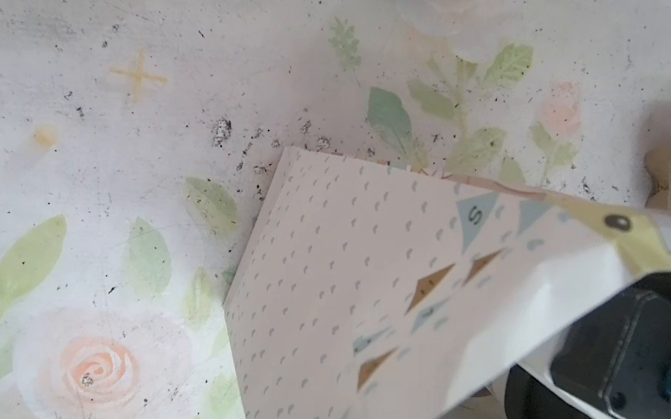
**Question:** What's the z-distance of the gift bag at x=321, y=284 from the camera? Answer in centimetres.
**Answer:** 18.4 centimetres

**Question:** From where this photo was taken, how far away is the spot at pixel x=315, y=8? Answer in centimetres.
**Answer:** 32.9 centimetres

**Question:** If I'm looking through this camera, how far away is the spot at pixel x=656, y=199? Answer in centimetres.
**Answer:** 43.1 centimetres

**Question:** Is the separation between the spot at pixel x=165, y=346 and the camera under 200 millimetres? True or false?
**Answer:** false

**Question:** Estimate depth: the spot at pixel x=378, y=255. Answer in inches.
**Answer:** 6.2 inches

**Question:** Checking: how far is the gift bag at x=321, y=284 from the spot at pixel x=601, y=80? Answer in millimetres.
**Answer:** 357 millimetres

